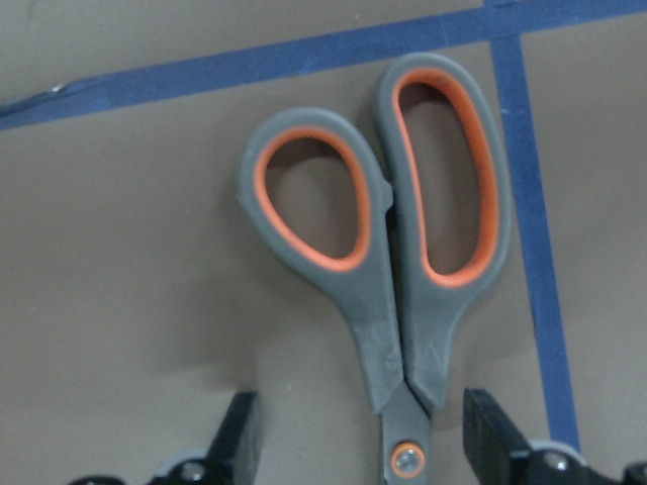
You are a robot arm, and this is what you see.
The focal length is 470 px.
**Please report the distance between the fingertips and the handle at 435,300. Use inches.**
2.0 inches

